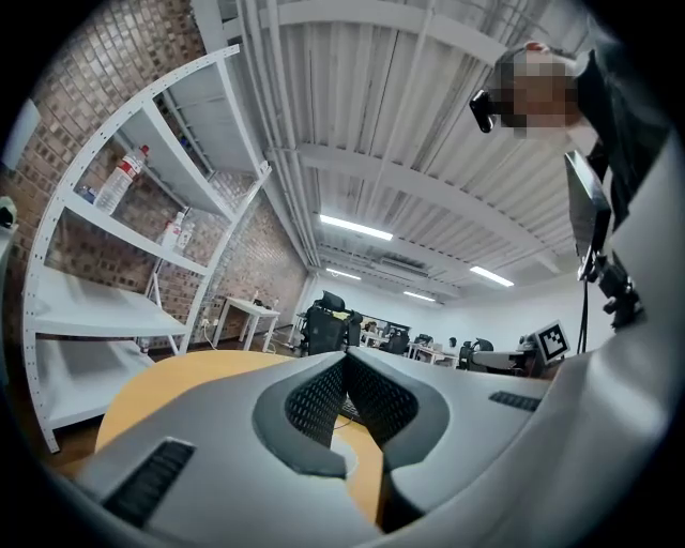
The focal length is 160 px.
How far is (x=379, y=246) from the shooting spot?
10.724ft

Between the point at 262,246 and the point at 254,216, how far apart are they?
582mm

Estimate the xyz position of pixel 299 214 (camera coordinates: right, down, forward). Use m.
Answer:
(-0.784, -1.027, 2.634)

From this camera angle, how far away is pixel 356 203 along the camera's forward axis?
2660 millimetres

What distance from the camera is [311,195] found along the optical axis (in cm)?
269.1

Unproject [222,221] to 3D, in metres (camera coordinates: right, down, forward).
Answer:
(-1.328, -0.576, 1.459)

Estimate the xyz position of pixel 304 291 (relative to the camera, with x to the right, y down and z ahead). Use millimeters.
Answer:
(-1209, 532, 4756)

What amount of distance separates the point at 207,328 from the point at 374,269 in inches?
154.79

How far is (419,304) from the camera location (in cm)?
475.9

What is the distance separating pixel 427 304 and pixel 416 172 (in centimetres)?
417.0

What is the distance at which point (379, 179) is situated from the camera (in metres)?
1.624

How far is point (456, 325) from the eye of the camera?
4.169m

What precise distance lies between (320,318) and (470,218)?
2.204 meters

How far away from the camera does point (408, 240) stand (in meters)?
3.243

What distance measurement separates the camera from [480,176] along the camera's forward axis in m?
1.447

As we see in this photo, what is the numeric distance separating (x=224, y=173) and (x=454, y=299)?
6112mm

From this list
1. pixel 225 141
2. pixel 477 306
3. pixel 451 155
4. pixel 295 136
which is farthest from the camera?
pixel 477 306

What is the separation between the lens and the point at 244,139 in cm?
73.3

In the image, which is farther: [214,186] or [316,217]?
[316,217]

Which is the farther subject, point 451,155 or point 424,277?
point 424,277

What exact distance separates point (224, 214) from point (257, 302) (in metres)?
1.829

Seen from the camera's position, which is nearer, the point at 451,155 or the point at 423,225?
the point at 451,155

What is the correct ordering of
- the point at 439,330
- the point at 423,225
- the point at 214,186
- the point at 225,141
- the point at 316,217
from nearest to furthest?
the point at 225,141 < the point at 214,186 < the point at 423,225 < the point at 316,217 < the point at 439,330
